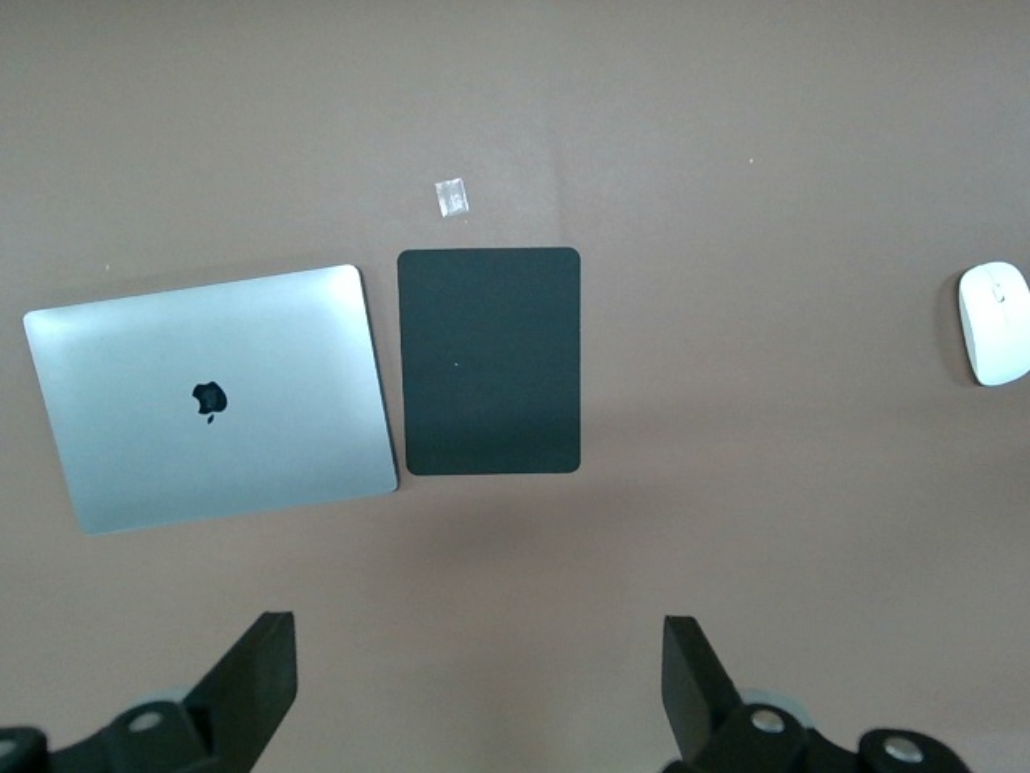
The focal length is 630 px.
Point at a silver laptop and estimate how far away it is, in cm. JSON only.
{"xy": [227, 398], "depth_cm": 56.0}
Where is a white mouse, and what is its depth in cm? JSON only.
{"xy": [992, 289], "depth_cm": 55.3}
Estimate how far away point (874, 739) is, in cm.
9.9
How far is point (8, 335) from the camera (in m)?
0.562
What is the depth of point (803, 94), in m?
0.537
